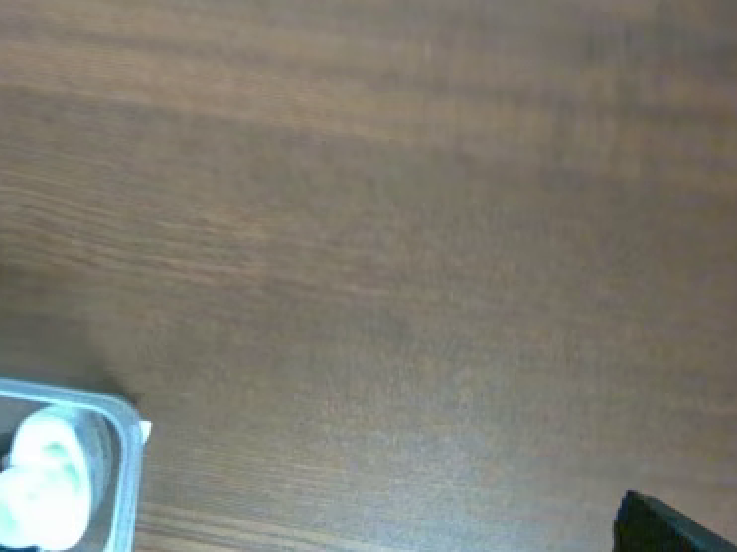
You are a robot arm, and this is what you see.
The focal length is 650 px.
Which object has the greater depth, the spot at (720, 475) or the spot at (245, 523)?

Of the two, the spot at (720, 475) and the spot at (245, 523), the farther is the spot at (720, 475).

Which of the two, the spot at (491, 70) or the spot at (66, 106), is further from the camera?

In this photo, of the spot at (491, 70) and the spot at (66, 106), the more distant one is the spot at (491, 70).

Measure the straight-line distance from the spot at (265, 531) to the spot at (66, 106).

From the spot at (265, 531) to the spot at (66, 106) it is 28.3 cm.

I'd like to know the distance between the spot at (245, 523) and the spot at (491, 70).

The segment joining the spot at (245, 523) and the spot at (491, 70) has a length of 32.0 cm.

